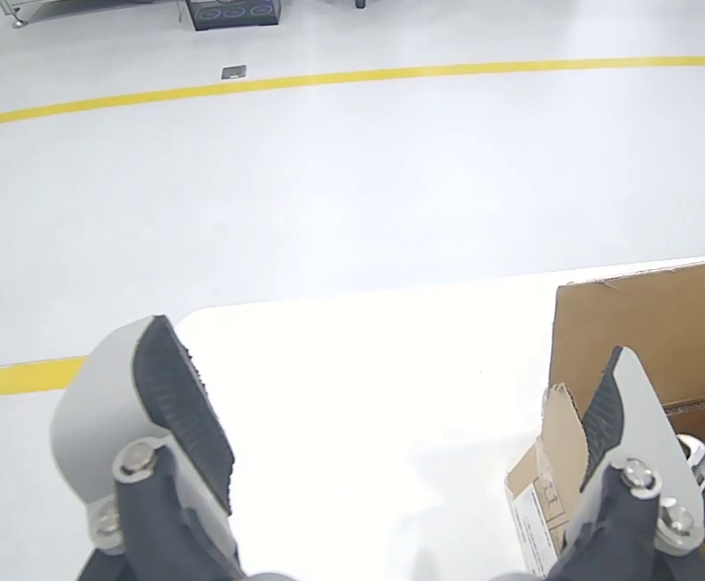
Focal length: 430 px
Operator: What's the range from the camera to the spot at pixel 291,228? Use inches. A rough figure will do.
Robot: 61in.
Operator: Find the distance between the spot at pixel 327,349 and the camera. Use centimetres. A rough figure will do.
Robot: 55cm.
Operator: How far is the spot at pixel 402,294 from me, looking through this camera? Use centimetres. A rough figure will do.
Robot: 58cm.
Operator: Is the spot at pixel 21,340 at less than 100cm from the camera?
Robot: No.
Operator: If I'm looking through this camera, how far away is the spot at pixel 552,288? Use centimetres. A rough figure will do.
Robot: 57cm.
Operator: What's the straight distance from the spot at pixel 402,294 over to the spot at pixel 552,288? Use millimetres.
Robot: 209mm.
